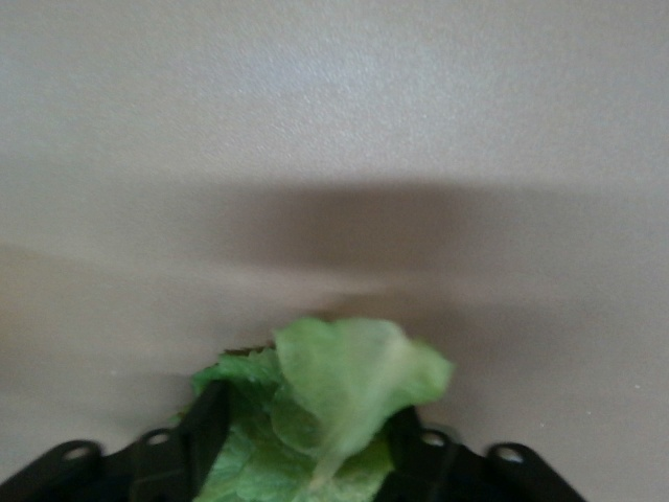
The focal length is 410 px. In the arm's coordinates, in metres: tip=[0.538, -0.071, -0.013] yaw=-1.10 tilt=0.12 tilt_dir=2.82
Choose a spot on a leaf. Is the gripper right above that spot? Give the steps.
Leaf: at (337, 395)
Where the gripper would land: (310, 400)
Offset right in the picture: about 0.014 m
Offset up in the picture: about 0.025 m
Picture right, in the arm's axes = (cos(yaw), sin(yaw)) = (cos(-1.10), sin(-1.10)) = (0.454, -0.891)
Picture up, in the arm's axes = (-sin(yaw), cos(yaw)) = (0.891, 0.454)
Move = offset right * picture right + offset up * picture up = 0.014 * (0.454, -0.891) + 0.025 * (0.891, 0.454) = (0.029, -0.001) m
Target = tip + move = (0.538, -0.071) + (0.029, -0.001) = (0.567, -0.072) m
Length of the move = sqrt(0.029^2 + (-0.001)^2) = 0.029 m
Lined up (within 0.02 m)? 0.029 >= 0.02, so no
